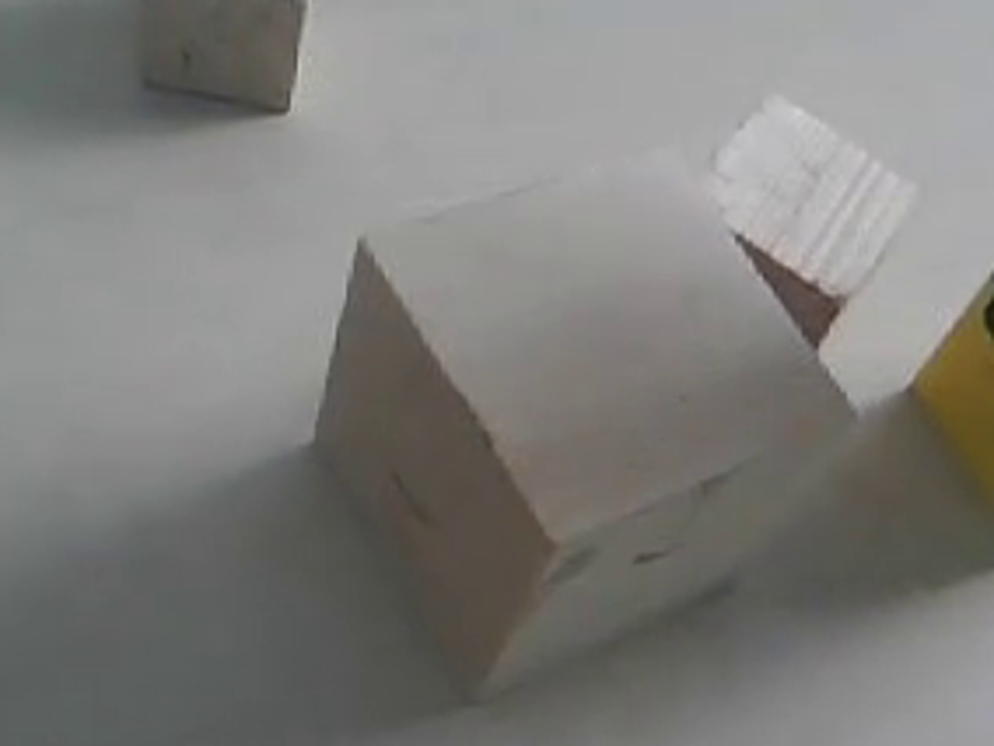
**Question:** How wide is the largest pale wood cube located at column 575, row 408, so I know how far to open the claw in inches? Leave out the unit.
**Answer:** 4.1

